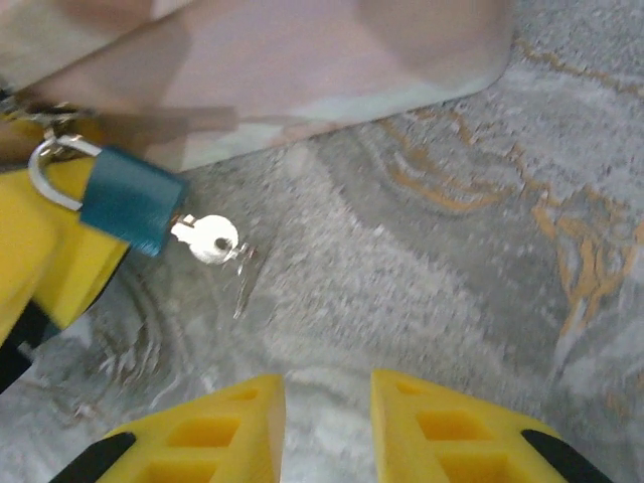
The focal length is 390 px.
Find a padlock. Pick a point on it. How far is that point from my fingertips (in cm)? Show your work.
Where the fingertips would meet: pixel (327, 390), depth ≈ 9.3 cm
Padlock: pixel (133, 198), depth ≈ 11.0 cm
Ahead = object depth - fingertip depth = 11.0 - 9.3 = 1.7 cm
Right of the fingertips ≈ -5.5 cm
Down from the fingertips ≈ -4.8 cm
Straight-line distance = sqrt(ahead^2 + right^2 + down^2) = sqrt(1.7^2 + (-5.5)^2 + (-4.8)^2) = 7.5 cm
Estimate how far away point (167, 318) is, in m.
0.157
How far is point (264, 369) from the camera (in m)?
0.137
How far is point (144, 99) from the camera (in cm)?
10.8
